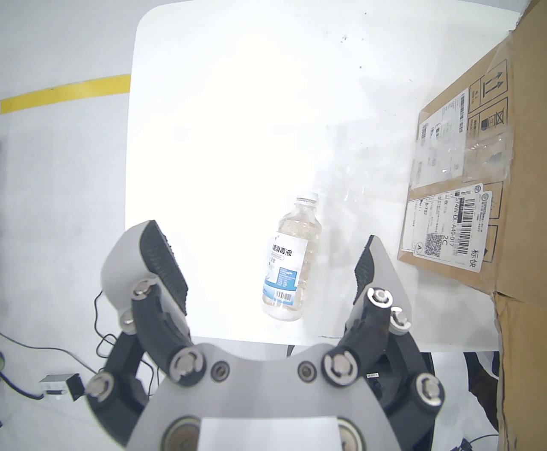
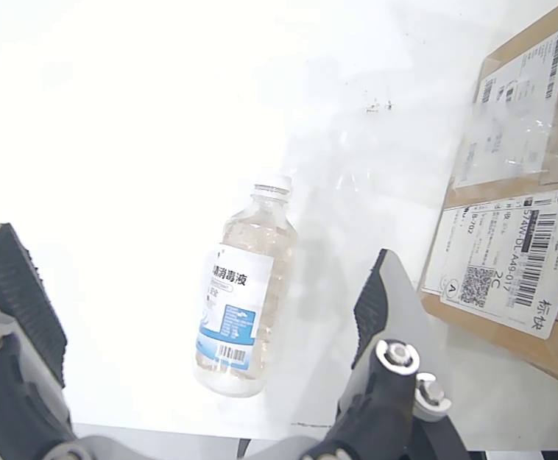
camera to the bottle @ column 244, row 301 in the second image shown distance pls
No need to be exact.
approximately 266 mm
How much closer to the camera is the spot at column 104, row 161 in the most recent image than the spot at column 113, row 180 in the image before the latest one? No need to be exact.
685 mm
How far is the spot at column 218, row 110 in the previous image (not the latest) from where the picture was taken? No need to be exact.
approximately 343 mm
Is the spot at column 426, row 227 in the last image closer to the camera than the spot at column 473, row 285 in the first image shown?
no
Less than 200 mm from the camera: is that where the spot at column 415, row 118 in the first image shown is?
no
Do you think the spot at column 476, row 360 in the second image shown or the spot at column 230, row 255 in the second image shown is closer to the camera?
the spot at column 230, row 255 in the second image shown
